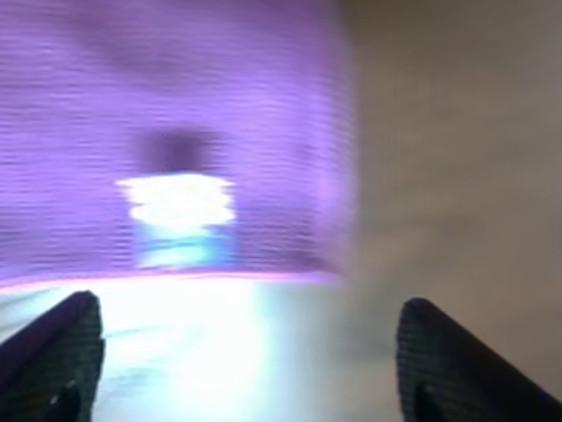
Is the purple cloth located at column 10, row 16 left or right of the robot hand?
I'd say left.
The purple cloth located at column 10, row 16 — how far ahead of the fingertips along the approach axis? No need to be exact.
It's 74 mm.
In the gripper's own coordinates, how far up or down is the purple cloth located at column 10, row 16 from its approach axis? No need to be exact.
Move 45 mm up.
